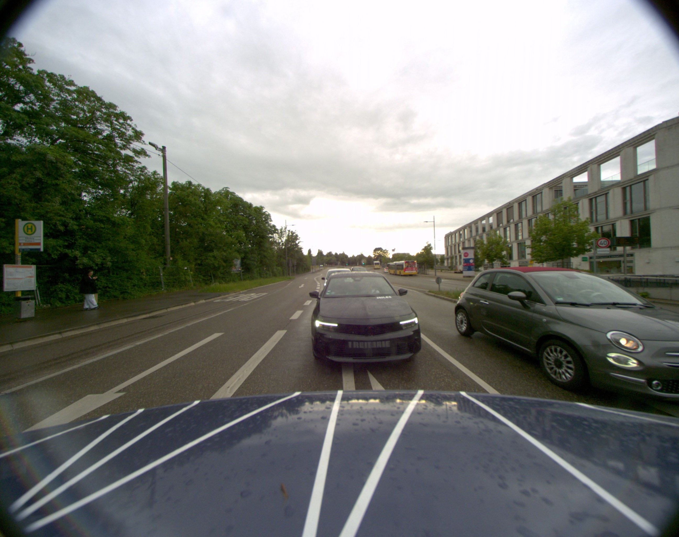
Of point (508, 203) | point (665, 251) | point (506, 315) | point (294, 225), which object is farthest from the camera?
point (508, 203)

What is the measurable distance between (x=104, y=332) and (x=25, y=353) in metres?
1.83

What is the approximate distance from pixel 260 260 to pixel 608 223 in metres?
47.2

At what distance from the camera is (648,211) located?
2488 cm

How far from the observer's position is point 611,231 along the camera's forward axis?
29129mm

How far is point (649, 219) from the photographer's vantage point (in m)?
24.9

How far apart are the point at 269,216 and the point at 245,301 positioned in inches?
1167

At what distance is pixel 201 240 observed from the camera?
26.0 metres

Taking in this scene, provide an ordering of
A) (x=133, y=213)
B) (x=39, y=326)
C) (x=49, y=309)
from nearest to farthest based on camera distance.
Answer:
(x=39, y=326), (x=49, y=309), (x=133, y=213)

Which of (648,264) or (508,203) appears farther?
(508,203)

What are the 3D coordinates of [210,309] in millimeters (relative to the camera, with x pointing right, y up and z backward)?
(-6209, -1821, -11361)

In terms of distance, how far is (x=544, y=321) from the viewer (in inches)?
129

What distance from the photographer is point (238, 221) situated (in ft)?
109

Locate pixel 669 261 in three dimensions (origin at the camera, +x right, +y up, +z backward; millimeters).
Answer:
(32343, 957, -23437)

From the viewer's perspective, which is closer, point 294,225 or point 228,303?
point 228,303

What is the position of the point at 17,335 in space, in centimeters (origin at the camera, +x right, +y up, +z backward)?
(-906, -180, -668)

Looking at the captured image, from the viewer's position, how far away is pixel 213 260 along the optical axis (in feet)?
76.5

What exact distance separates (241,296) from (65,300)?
8105 millimetres

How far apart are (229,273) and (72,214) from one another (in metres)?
16.5

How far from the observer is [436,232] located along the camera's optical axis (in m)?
40.5

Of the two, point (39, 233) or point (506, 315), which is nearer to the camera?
point (506, 315)

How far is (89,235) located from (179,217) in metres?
8.48

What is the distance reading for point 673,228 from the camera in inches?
914
